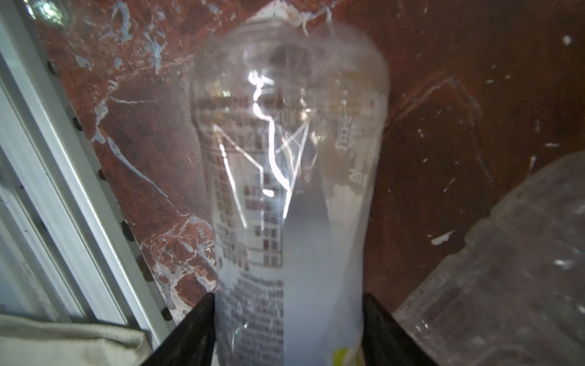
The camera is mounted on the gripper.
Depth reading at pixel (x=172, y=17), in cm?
10.0 cm
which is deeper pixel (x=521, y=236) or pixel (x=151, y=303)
pixel (x=151, y=303)
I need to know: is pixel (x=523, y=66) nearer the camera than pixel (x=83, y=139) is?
yep
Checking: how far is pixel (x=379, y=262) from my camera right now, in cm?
12.2 cm
